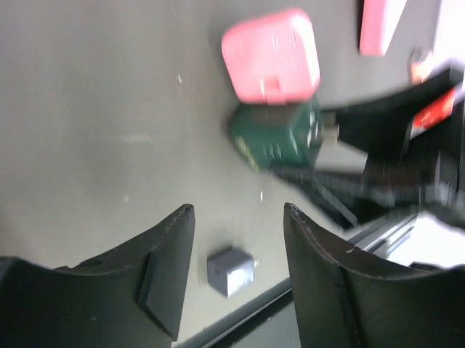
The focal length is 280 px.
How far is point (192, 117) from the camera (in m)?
0.218
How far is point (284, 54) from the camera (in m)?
0.189
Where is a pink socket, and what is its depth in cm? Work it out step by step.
Location: (270, 57)
Edges: (227, 67), (316, 51)
Size in pixels = √((316 − 227)² + (67 − 51)²) = 90 px
Actual size ≈ 6.6 cm
Depth = focal length × actual size / size in pixels = 280 × 6.6 / 90 = 20.5 cm
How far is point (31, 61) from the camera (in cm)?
14.5
